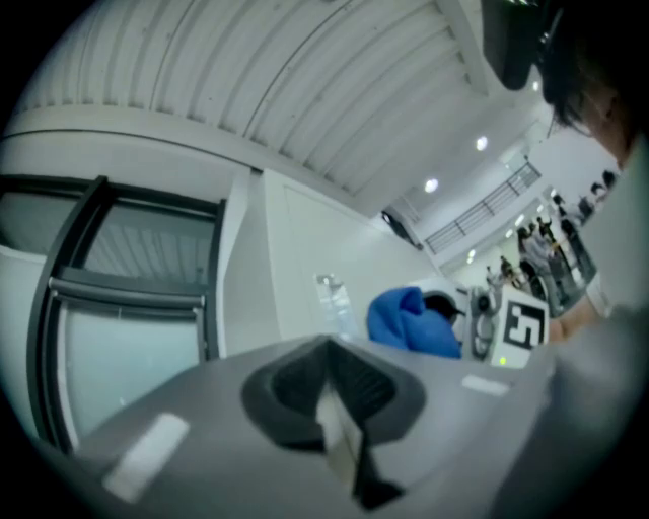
If I'm looking through this camera, how far away is the point at column 329, row 291 in feet?

0.5

Verify: the point at column 430, row 197 has smaller depth from the camera than the point at column 313, row 218. Return a boolean.

False

Is the point at column 359, row 159 more in the foreground than the point at column 390, row 209? Return a boolean.

True

